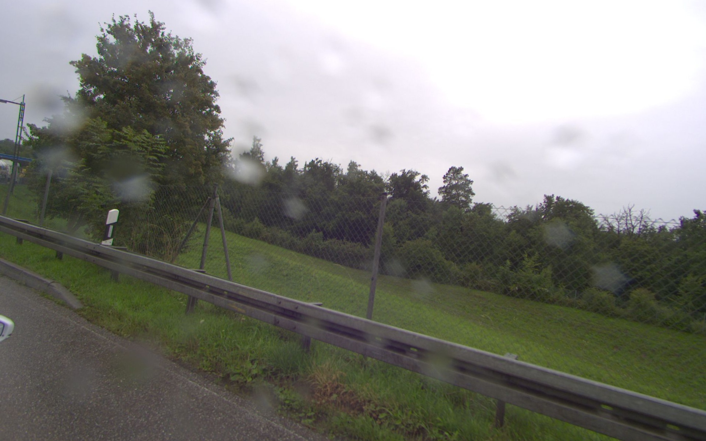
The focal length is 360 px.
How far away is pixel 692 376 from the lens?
86.9ft

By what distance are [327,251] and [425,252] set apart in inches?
604

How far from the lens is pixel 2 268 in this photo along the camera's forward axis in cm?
620

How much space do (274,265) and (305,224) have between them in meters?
33.0

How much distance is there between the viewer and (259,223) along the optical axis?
61.7 meters

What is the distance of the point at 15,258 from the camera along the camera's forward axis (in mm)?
6562

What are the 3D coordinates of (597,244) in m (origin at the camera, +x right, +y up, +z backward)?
(34.55, -1.92, -51.63)

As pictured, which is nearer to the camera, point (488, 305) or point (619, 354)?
point (619, 354)

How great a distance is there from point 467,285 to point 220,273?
2843cm

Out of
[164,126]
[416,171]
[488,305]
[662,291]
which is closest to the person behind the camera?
[164,126]

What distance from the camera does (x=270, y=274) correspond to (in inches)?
1625

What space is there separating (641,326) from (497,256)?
2644 centimetres

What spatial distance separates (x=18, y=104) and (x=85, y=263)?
40.8 metres

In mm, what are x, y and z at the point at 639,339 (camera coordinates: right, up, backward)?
(23784, -8764, -30248)

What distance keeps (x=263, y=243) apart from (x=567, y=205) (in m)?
53.4

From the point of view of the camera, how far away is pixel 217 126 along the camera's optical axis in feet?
55.0

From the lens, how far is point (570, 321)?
109 ft

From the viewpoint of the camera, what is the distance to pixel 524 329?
32796mm

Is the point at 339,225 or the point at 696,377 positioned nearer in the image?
the point at 696,377

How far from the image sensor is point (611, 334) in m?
31.1

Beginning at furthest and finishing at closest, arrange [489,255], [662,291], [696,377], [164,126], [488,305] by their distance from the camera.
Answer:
[489,255] → [662,291] → [488,305] → [696,377] → [164,126]

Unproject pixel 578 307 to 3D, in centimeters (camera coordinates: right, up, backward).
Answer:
(2169, -719, -3507)

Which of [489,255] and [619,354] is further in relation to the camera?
[489,255]
